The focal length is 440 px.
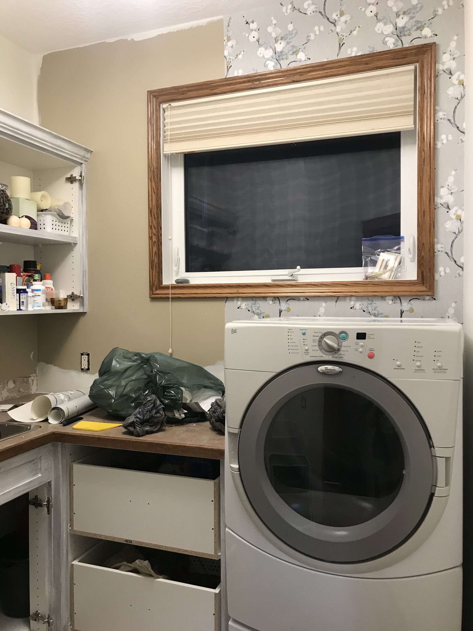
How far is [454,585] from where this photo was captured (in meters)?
1.16

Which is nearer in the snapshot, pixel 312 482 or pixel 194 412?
pixel 312 482

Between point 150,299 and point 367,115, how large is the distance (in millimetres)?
1249

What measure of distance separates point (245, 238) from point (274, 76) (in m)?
0.70

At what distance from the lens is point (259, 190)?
2.06 m

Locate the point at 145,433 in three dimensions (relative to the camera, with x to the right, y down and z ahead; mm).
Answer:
(-326, 421, 1580)

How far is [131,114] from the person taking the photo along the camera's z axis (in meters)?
2.14

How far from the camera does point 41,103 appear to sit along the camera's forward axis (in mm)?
2303

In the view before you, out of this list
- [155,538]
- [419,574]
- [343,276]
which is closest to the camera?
[419,574]

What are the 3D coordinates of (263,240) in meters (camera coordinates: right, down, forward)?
(0.13, -0.35, 2.05)

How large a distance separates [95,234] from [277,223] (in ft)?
3.00

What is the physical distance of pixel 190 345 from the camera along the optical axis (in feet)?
6.75

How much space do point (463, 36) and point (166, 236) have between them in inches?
57.1

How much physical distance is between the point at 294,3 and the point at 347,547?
2.08 meters

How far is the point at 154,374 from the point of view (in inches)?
70.0

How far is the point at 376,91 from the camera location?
1792 millimetres

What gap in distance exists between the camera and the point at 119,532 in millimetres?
1574

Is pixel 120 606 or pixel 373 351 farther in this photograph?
pixel 120 606

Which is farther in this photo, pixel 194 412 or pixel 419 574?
pixel 194 412

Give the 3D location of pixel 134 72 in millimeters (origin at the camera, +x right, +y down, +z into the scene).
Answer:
(-493, -1175, 2131)

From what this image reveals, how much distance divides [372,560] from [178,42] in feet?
7.23

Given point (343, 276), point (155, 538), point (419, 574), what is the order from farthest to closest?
point (343, 276), point (155, 538), point (419, 574)

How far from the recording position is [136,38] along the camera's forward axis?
2121 millimetres
